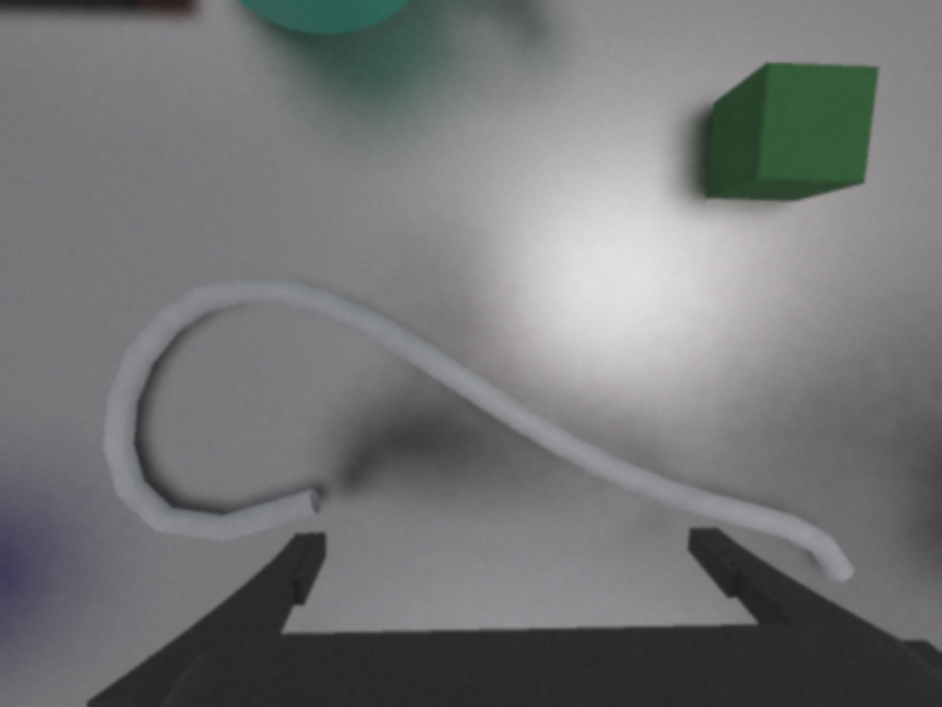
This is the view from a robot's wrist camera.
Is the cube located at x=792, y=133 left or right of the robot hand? right
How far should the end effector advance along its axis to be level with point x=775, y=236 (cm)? approximately 1.9 centimeters
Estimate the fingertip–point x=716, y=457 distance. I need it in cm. approximately 6.5 centimeters
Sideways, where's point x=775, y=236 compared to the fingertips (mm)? 73 millimeters right
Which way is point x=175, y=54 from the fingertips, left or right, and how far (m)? 0.084 meters left
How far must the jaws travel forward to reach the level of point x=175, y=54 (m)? approximately 0.024 meters
